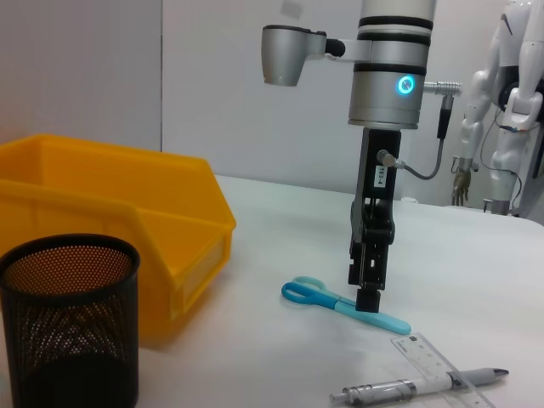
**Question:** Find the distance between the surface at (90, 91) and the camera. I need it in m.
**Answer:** 0.636

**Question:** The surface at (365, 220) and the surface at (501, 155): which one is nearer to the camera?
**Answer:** surface at (365, 220)

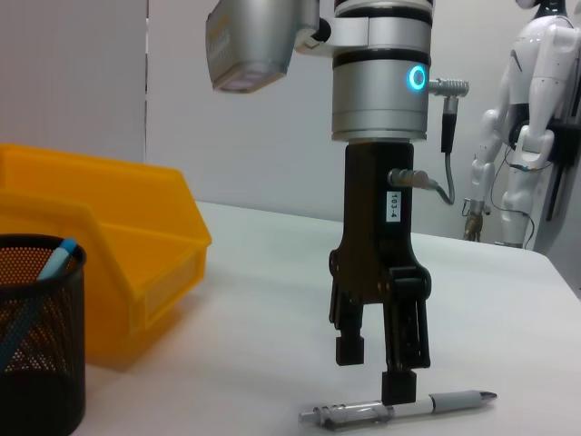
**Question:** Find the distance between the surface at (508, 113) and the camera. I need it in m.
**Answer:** 2.068

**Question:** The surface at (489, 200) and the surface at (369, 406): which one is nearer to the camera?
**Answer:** surface at (369, 406)

